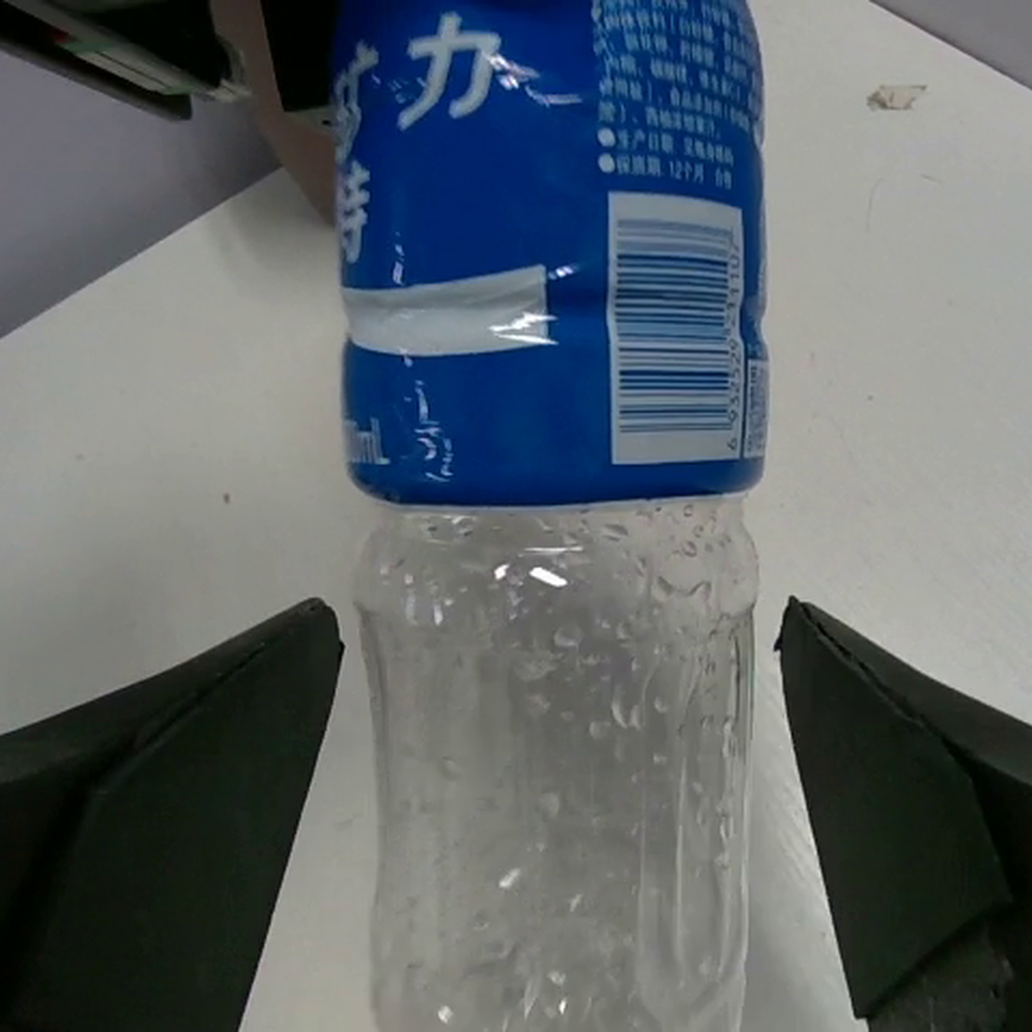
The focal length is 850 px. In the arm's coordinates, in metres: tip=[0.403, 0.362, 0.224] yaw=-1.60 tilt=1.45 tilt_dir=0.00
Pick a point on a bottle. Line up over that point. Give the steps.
Bottle: pixel (551, 431)
Going straight down, the gripper lands at: (558, 622)
Error right in the image ≈ 0.012 m
Error up in the image ≈ 0.002 m
Image right, in the arm's axes = (cos(yaw), sin(yaw)) = (cos(-1.60), sin(-1.60)) = (-0.029, -1.000)
Image up, in the arm's axes = (-sin(yaw), cos(yaw)) = (1.000, -0.029)
Move = error right · image right + error up · image up = 0.012 · (-0.029, -1.000) + 0.002 · (1.000, -0.029) = (0.002, -0.012) m
Target = tip + move = (0.403, 0.362) + (0.002, -0.012) = (0.405, 0.350) m
Length of the move = √(0.002² + (-0.012)²) = 0.012 m
Lined up before moving (within 0.02 m)? 0.012 < 0.02, so yes
